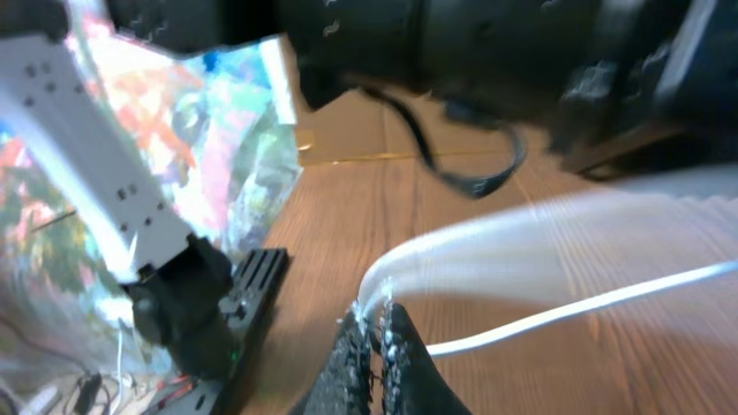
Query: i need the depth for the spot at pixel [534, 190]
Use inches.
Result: ~26.2 in.
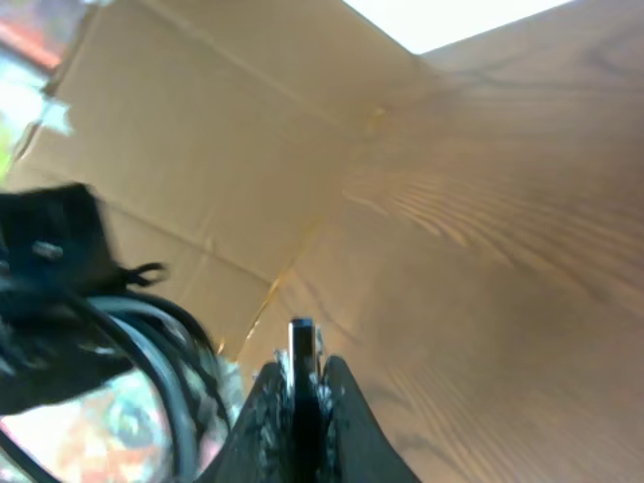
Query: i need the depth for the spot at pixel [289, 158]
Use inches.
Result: ~37.4 in.
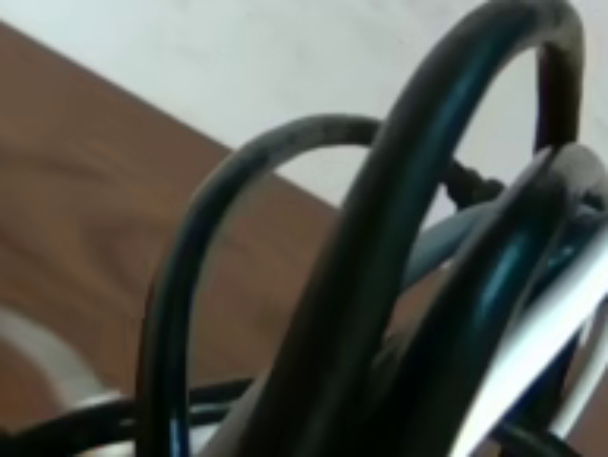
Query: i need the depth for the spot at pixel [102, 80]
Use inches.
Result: ~21.4 in.
